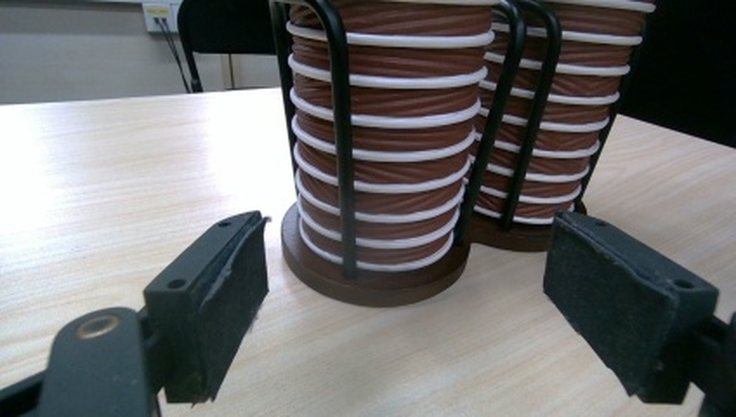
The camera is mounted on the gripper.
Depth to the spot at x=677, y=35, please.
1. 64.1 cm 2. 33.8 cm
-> 1
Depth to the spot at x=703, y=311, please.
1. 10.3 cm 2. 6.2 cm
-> 2
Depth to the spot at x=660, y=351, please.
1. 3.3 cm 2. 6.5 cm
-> 2
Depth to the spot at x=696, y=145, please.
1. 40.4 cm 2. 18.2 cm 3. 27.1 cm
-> 1
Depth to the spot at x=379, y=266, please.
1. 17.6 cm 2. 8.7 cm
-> 1
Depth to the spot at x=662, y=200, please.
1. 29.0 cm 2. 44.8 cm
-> 1
